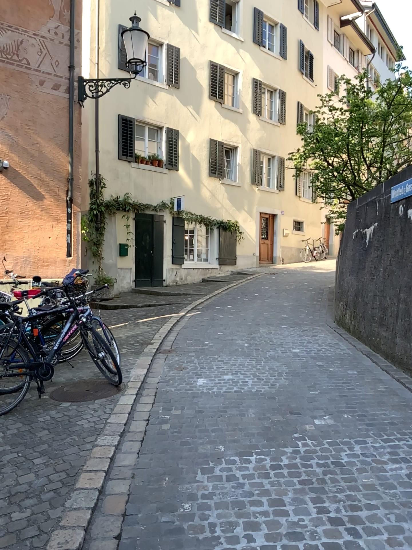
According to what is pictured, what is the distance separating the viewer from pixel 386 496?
2590 mm

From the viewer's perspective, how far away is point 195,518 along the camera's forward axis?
2.40 m

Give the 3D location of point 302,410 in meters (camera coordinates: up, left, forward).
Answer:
(-1.18, -0.82, 3.94)

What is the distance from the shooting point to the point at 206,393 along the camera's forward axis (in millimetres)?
4391

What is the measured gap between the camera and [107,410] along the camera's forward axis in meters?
3.93

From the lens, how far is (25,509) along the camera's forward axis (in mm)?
2447

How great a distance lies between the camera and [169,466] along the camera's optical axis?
2969 mm

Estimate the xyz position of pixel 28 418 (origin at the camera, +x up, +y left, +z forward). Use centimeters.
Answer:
(-122, 150, 384)

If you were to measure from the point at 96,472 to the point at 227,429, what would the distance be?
110 cm

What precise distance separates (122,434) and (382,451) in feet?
6.15

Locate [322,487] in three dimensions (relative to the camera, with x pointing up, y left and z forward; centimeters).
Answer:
(-125, -67, 268)

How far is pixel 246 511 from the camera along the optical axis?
2451 mm

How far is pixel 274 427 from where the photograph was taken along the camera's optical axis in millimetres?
3576

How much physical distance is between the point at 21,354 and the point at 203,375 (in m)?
1.86

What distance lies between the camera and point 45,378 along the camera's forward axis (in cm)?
438
